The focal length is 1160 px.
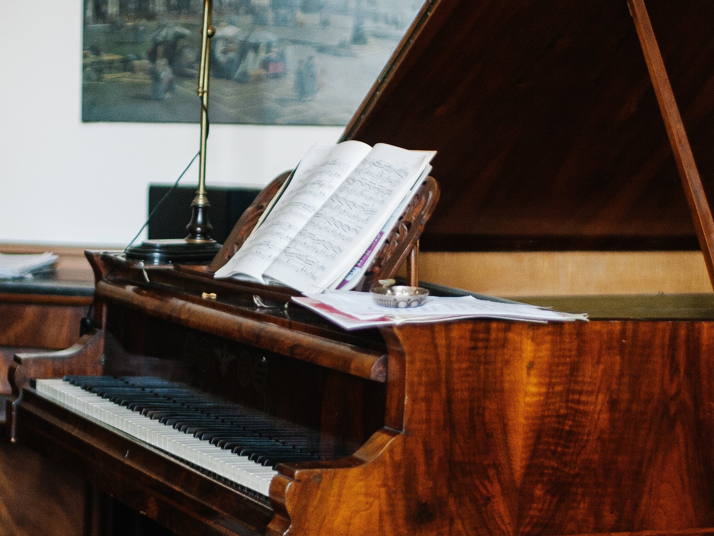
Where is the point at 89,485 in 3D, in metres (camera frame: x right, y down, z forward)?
(-0.72, 0.58, 3.14)

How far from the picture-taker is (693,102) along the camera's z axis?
106 inches

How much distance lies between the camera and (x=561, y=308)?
2977mm

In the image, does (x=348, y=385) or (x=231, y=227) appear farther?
(x=231, y=227)

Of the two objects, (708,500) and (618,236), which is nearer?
(708,500)

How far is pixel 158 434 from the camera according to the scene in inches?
77.0

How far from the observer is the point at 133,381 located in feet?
7.97

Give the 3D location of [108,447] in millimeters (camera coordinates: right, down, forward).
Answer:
(-441, 317, 2073)

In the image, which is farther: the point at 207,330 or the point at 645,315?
the point at 645,315

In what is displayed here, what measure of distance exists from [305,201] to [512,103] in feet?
2.13

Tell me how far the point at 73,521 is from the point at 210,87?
1372 millimetres

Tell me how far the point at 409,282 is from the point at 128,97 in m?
2.00

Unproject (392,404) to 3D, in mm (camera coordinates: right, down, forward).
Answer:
(50, 191, 1645)

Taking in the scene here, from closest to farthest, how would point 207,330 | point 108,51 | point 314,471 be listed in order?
point 314,471 < point 207,330 < point 108,51

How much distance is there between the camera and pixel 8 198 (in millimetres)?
3769

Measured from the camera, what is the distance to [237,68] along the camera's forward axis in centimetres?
372

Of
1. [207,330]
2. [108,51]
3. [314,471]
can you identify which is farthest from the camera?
[108,51]

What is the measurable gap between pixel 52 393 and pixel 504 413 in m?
1.05

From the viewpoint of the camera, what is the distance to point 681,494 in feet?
5.87

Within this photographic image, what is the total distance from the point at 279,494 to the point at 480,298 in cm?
58

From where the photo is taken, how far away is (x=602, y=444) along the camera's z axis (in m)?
1.74

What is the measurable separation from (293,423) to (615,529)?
0.54 m

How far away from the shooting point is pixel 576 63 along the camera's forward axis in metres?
2.43
